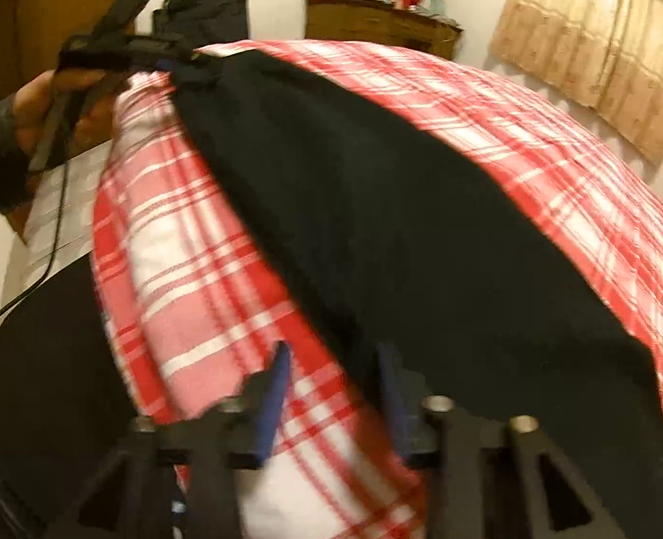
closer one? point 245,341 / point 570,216 point 245,341
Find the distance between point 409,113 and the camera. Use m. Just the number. 0.282
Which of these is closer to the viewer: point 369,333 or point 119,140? point 369,333
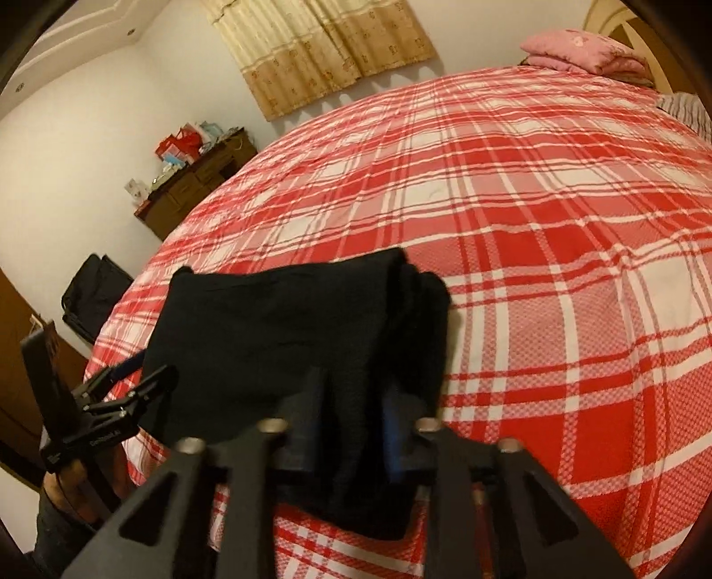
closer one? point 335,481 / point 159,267 point 335,481
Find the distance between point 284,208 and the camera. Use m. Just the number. 0.371
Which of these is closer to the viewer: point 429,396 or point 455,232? point 429,396
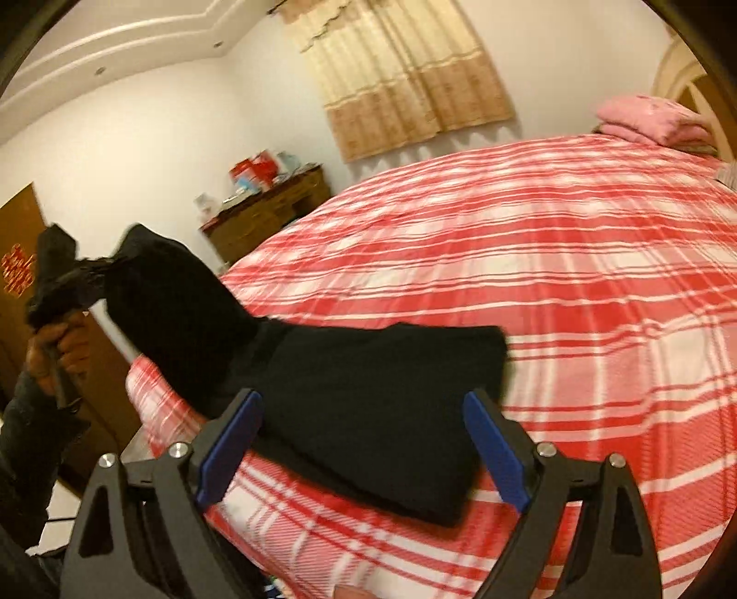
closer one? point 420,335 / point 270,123 point 420,335
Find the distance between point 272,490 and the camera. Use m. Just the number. 0.186
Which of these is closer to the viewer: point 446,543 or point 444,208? point 446,543
